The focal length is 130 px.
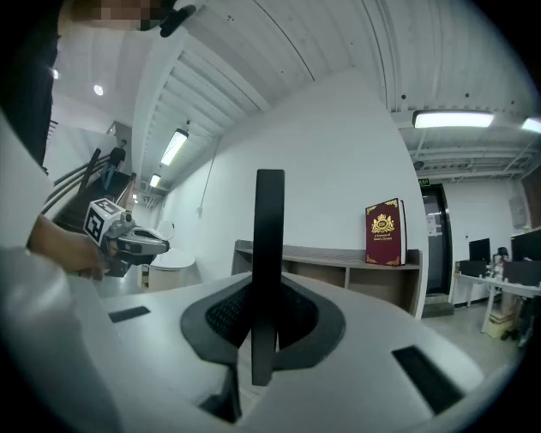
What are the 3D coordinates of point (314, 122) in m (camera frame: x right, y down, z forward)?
(0.331, -0.706, 0.808)

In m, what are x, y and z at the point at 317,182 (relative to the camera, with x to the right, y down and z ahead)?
(0.270, -0.195, 0.698)

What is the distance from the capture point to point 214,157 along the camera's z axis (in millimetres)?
1808

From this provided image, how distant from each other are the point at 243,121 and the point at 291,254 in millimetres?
1862

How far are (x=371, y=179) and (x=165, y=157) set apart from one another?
3.006 metres

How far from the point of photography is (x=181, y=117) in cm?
145.7

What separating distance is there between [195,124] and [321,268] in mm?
2533

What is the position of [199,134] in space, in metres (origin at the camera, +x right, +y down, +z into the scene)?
(-1.264, -1.454, 1.871)

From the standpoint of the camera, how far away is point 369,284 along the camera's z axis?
429mm

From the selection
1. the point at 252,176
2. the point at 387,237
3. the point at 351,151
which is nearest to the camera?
the point at 387,237

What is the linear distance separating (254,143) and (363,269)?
1.356 m

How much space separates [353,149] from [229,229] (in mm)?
1077

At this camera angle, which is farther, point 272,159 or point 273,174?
point 272,159

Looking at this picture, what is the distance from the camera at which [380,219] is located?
39.6 centimetres

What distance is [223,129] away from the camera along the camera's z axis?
180.1 cm

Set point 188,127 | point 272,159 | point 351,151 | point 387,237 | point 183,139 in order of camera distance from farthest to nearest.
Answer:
point 188,127
point 183,139
point 272,159
point 351,151
point 387,237

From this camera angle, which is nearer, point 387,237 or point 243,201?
point 387,237

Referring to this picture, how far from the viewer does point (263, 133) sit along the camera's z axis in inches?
45.70

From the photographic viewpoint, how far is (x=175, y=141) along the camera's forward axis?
153.6 centimetres

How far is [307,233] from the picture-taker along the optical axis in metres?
0.667

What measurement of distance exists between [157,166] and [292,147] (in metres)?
4.167

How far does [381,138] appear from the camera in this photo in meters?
0.507

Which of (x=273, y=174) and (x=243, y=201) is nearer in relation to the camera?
(x=273, y=174)
